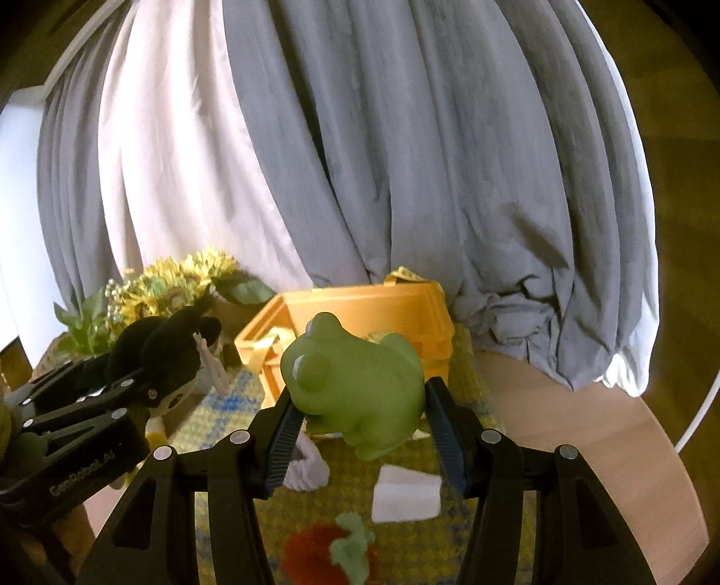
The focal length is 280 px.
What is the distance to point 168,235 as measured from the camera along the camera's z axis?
461 mm

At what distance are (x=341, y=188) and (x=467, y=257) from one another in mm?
271

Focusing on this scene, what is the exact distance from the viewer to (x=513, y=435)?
0.310m

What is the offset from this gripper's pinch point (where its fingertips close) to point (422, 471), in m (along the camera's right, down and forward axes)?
(0.069, 0.158, 0.157)

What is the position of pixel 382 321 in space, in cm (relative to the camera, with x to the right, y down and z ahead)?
(3.4, 2.2, 49.1)

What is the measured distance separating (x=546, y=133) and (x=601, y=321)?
282 mm

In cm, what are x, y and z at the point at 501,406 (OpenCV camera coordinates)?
(20.8, 14.6, 36.4)

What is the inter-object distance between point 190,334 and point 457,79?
49.3 centimetres

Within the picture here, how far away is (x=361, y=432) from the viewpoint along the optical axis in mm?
100

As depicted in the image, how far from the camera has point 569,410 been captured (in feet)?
1.047

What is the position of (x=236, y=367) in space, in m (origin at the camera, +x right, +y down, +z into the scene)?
(-0.261, 0.119, 0.521)

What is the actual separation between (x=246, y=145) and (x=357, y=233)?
0.304m

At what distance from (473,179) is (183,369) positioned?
46.4 cm

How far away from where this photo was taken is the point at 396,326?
0.492 m

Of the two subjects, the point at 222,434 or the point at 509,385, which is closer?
the point at 222,434

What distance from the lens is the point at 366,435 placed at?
9.9 cm

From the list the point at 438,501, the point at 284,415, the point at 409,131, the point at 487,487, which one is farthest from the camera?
the point at 409,131

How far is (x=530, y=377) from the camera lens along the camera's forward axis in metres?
0.409

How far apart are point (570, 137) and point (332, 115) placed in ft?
1.169

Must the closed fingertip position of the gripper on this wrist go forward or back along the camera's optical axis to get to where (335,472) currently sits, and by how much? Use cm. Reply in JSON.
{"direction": "forward", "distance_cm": 17.0}

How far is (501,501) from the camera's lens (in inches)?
1.83

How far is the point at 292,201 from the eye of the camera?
1.435 feet

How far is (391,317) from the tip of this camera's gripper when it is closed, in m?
0.360

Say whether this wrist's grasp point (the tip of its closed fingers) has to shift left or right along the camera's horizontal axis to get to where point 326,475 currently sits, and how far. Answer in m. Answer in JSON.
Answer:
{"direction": "left", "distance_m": 0.045}

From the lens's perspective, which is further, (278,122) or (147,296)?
(278,122)

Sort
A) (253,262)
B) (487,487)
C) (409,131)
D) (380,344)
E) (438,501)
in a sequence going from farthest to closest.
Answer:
1. (253,262)
2. (409,131)
3. (438,501)
4. (380,344)
5. (487,487)
